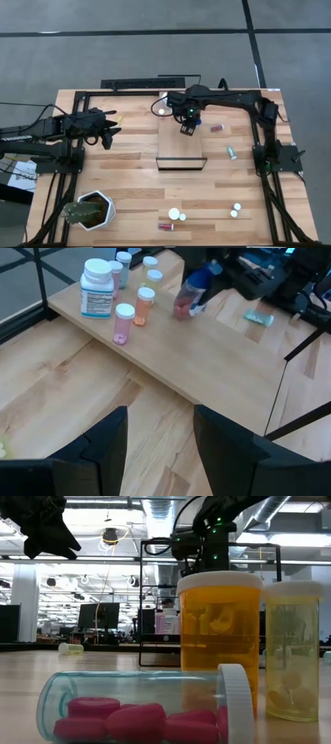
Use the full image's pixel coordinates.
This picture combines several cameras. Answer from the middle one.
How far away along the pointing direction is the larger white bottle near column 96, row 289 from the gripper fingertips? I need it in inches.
10.1 in

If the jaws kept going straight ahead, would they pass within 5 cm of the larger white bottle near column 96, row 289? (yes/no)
no

